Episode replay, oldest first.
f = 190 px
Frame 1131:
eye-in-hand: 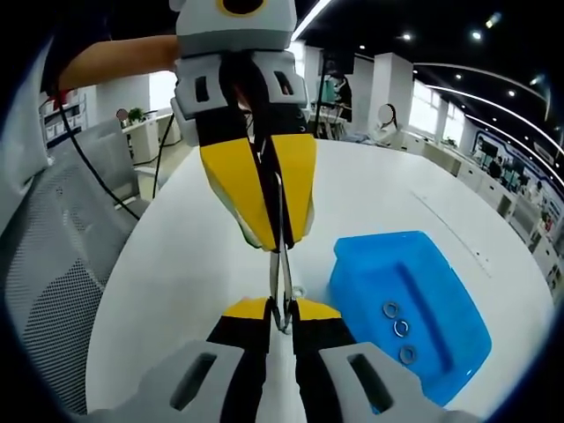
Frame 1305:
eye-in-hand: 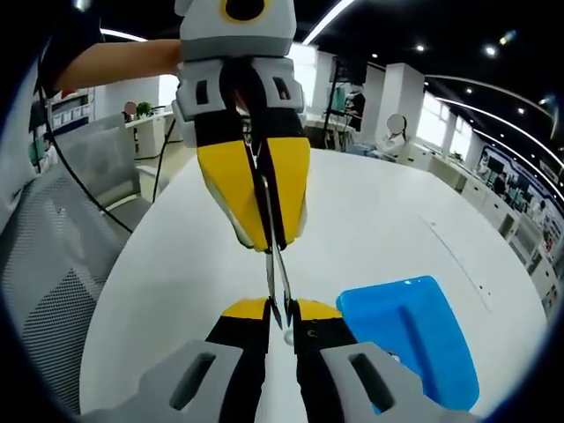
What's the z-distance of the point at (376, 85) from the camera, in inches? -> 130.9 inches
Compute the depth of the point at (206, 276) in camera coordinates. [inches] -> 7.4 inches
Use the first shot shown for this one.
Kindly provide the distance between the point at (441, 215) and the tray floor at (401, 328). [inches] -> 12.8 inches
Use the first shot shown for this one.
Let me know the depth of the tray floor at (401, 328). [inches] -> 5.1 inches
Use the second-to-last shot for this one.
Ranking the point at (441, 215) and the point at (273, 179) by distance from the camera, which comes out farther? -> The point at (441, 215)
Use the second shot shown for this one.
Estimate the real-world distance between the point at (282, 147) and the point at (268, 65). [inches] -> 2.9 inches
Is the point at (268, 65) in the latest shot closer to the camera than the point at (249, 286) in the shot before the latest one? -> Yes
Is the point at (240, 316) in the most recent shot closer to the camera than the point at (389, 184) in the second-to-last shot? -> Yes
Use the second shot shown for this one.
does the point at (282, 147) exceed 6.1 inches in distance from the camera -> No
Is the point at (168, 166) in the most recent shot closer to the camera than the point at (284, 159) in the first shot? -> No
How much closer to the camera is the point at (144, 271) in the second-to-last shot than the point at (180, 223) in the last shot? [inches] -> 3.5 inches
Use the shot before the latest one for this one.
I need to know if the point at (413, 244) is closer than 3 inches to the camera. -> No
